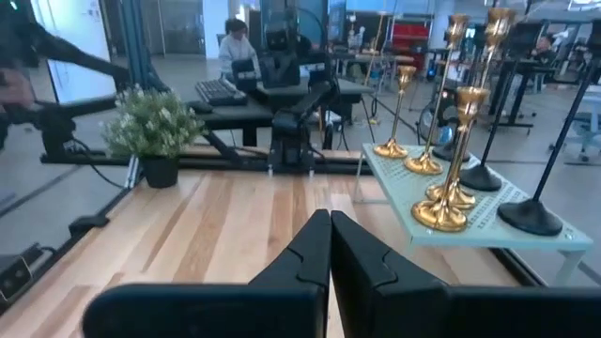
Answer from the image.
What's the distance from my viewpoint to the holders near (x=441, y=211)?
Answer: 0.371 m
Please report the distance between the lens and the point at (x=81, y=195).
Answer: 0.647 m
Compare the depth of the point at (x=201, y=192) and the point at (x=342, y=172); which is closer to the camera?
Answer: the point at (x=201, y=192)
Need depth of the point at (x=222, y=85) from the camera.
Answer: 1.333 m
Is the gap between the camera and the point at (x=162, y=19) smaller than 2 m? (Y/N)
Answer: N
